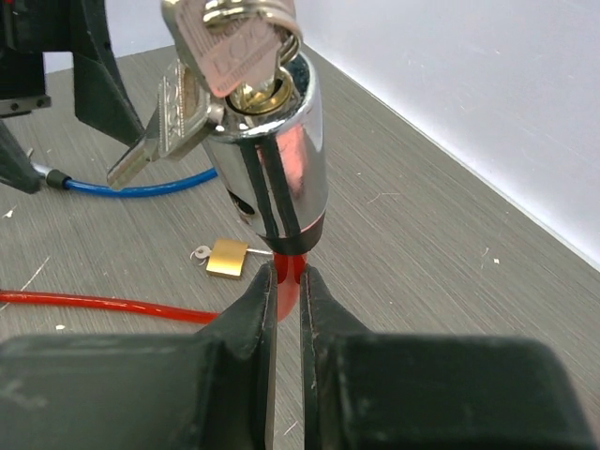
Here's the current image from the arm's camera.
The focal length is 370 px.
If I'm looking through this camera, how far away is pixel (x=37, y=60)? Maybe 27.1 centimeters.
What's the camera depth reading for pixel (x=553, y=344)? That's 40.9 centimeters.
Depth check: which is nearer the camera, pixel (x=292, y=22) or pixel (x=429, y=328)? I'd say pixel (x=292, y=22).
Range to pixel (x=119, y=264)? Close to 43.1 centimeters.
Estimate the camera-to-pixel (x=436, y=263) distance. Close to 46.5 centimeters.
